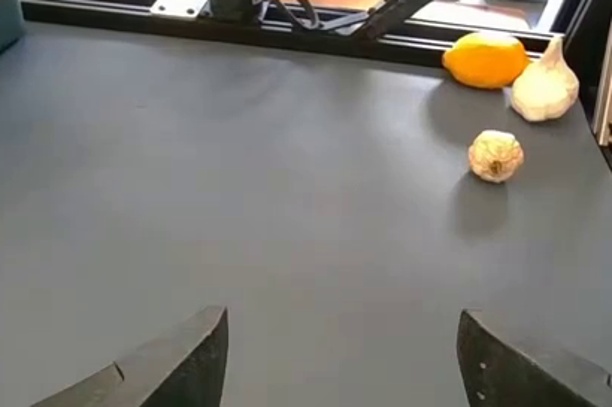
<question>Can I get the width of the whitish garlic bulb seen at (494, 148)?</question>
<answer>A gripper closing on the whitish garlic bulb seen at (494, 148) needs an opening of about 0.039 m.</answer>
